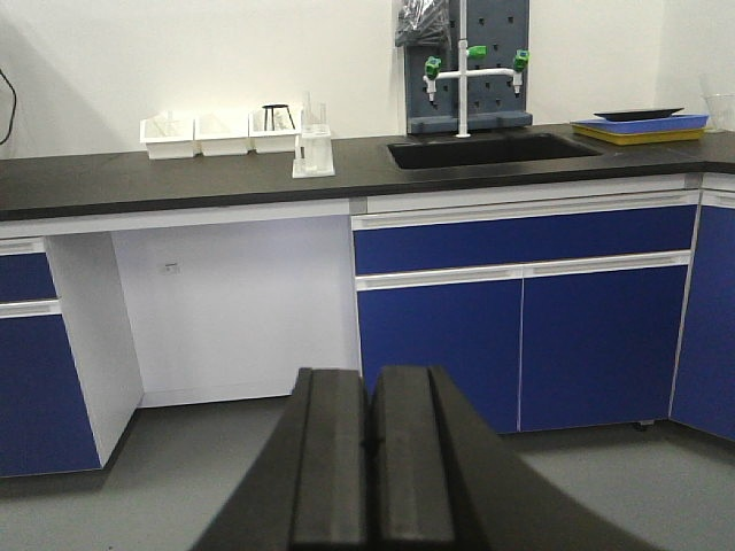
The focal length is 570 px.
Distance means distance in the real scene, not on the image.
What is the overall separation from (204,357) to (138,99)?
857 millimetres

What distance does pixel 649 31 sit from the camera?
73.73 inches

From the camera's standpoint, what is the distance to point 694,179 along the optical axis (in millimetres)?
1271

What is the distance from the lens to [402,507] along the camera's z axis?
0.078 m

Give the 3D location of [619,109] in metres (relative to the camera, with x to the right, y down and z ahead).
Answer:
(0.856, -0.501, 1.956)

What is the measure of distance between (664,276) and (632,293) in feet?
0.267

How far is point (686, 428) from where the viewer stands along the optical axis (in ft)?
5.053

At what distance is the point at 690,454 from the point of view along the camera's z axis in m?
1.445

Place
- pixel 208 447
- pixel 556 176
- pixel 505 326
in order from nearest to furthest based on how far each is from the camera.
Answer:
pixel 556 176, pixel 505 326, pixel 208 447

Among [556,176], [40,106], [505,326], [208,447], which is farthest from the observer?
[40,106]

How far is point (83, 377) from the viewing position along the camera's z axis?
4.514 ft

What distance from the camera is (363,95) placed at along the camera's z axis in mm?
1880

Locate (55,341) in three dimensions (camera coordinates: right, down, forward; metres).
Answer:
(-0.716, 0.196, 1.319)

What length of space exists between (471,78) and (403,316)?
91.8cm

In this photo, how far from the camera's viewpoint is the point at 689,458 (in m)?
1.433

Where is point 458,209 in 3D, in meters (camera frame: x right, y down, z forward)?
(0.201, -0.104, 1.261)

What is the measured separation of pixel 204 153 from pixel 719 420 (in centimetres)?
153.5

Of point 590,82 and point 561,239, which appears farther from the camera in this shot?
point 590,82

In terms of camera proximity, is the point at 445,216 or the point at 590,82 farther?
the point at 590,82

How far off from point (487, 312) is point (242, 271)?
0.723 meters

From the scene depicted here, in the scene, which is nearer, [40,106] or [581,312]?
[581,312]

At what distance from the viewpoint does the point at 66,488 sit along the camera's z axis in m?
1.494

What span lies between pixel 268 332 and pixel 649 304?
104.2 centimetres
